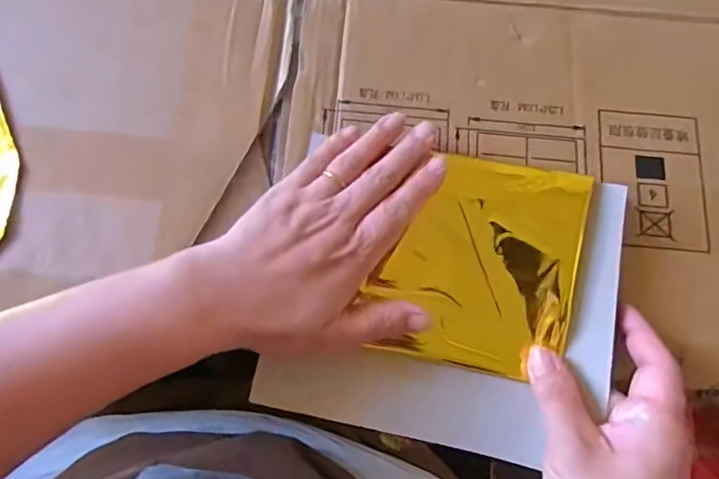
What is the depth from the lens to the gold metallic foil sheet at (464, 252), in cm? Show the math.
Edge pixels: (488, 160), (455, 364)
Actual size across the line of sight ≈ 12.1 cm
Apparent size = √((488 - 455)² + (364 - 160)²) = 207 px
Focal length ≈ 520 px
Distance from the camera = focal length · actual size / apparent size = 520 · 12.1 / 207 = 30.4 cm
